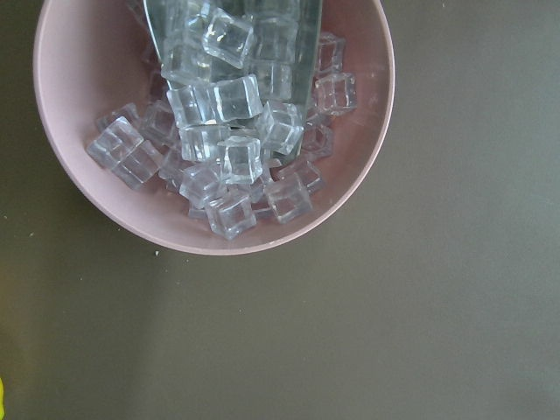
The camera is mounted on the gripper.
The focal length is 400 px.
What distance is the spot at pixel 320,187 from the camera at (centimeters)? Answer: about 26.8 centimeters
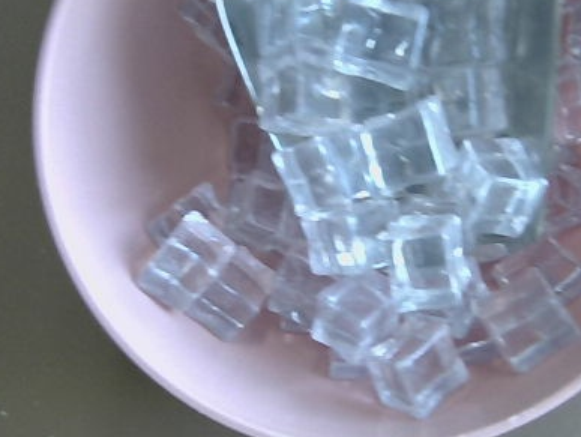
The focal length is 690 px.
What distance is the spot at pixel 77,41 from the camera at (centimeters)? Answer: about 22.2 centimeters
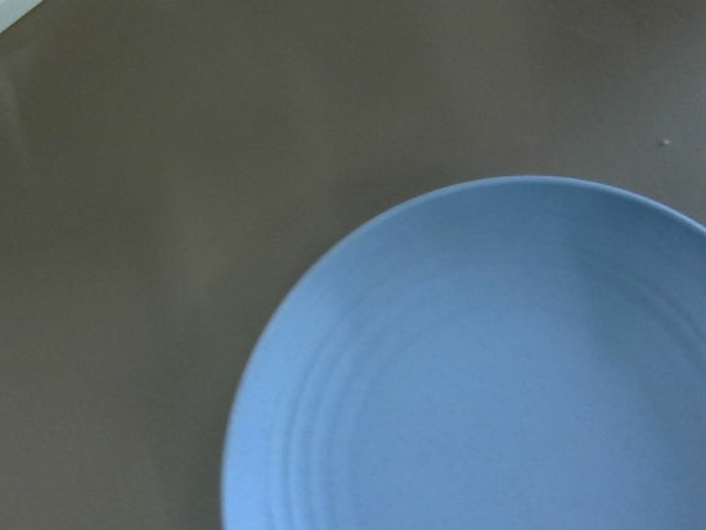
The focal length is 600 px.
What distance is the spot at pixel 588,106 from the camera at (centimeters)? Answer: about 25.1 centimeters
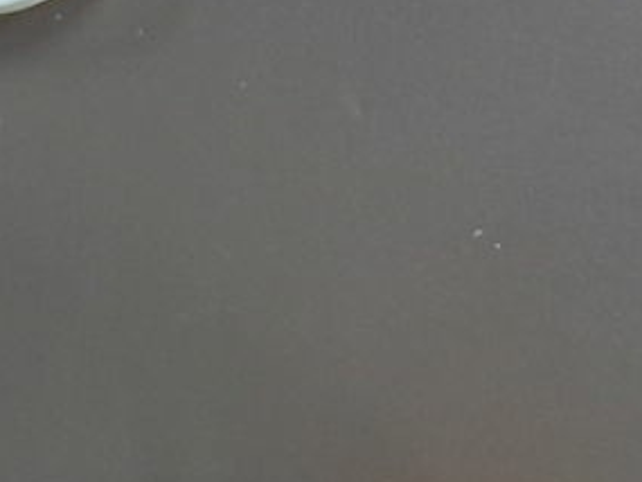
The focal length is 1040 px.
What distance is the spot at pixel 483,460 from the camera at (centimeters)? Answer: about 21.7 centimeters
